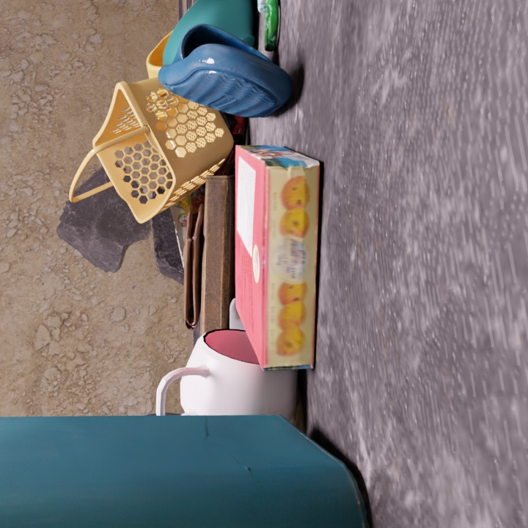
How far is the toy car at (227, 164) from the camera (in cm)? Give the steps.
Edge pixels: (224, 113), (197, 190)
True size parallel to the image plane ≈ 10.5 cm
Apparent size = sqrt((224 - 197)^2 + (190 - 113)^2) = 82 px
Focal length ≈ 670 px
Distance = focal length * true size / apparent size = 670 * 10.5 / 82 = 85.8 cm
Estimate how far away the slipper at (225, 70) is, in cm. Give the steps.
Edge pixels: (180, 47), (288, 101)
True size parallel to the image plane ≈ 10.1 cm
Apparent size = sqrt((288 - 180)^2 + (101 - 47)^2) = 121 px
Distance = focal length * true size / apparent size = 670 * 10.1 / 121 = 55.9 cm
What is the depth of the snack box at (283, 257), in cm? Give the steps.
Edge pixels: (277, 147), (277, 370)
True size parallel to the image plane ≈ 16.7 cm
Apparent size = 370 - 147 = 223 px
Distance = focal length * true size / apparent size = 670 * 16.7 / 223 = 50.2 cm
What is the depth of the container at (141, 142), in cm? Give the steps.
Edge pixels: (191, 100), (136, 221)
True size parallel to the image plane ≈ 15.5 cm
Apparent size = sqrt((191 - 136)^2 + (221 - 100)^2) = 133 px
Distance = focal length * true size / apparent size = 670 * 15.5 / 133 = 78.1 cm
